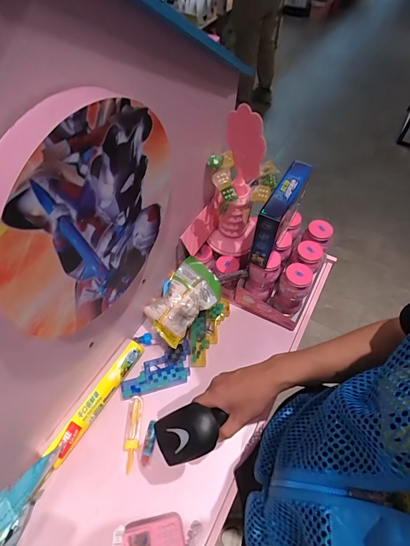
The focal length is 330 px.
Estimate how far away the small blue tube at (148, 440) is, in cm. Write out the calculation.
Edge pixels: (154, 420), (143, 466)
Actual span ~ 8.7 cm
Span in pixels = sqrt((154 - 143)**2 + (466 - 420)**2) = 47 px
Depth = focal length * actual span / span in pixels = 330 * 8.7 / 47 = 61.1 cm
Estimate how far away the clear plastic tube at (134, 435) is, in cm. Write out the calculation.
Edge pixels: (135, 396), (128, 473)
Actual span ~ 14.7 cm
Span in pixels = sqrt((135 - 128)**2 + (473 - 396)**2) = 77 px
Depth = focal length * actual span / span in pixels = 330 * 14.7 / 77 = 63.0 cm
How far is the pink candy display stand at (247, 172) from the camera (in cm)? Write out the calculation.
Edge pixels: (249, 105), (224, 255)
Actual span ~ 32.4 cm
Span in pixels = sqrt((249 - 224)**2 + (255 - 105)**2) = 152 px
Depth = focal length * actual span / span in pixels = 330 * 32.4 / 152 = 70.3 cm
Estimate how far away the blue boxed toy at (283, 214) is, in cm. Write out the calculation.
Edge pixels: (303, 162), (250, 263)
Actual span ~ 22.5 cm
Span in pixels = sqrt((303 - 250)**2 + (263 - 162)**2) = 114 px
Depth = focal length * actual span / span in pixels = 330 * 22.5 / 114 = 65.1 cm
